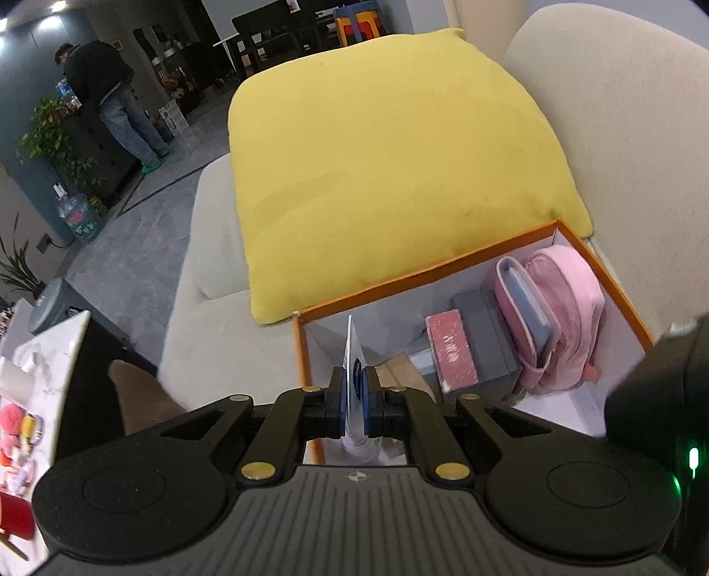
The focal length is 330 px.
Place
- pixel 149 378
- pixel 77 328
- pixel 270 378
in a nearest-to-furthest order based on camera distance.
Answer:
pixel 270 378, pixel 149 378, pixel 77 328

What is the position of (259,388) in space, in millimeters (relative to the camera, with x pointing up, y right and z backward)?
(-103, -111, -346)

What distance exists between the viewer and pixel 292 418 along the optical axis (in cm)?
8.3

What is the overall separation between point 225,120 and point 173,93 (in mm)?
1818

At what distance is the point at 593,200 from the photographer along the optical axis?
1.117 ft

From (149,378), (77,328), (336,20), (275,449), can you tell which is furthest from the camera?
(336,20)

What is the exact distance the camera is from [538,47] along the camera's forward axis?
14.00 inches

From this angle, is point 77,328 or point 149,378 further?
point 77,328

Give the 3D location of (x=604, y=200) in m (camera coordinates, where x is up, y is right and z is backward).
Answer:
(0.120, 0.309, -0.320)

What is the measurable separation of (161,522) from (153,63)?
514.8 centimetres

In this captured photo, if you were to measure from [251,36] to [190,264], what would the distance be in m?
2.387

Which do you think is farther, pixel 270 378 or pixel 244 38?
pixel 244 38

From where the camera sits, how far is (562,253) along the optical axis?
19.2 cm

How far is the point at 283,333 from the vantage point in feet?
1.248

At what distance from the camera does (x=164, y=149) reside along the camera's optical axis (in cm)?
258.8

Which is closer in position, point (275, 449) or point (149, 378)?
point (275, 449)

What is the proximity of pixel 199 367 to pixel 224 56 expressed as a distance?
16.001ft

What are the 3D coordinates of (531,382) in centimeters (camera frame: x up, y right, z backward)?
(-6.5, 13.0, -22.0)

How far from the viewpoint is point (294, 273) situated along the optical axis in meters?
0.358

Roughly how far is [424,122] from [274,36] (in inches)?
101.15

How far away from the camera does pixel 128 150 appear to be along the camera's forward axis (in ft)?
7.515

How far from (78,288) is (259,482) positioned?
7.941 ft

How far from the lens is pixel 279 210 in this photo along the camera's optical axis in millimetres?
353
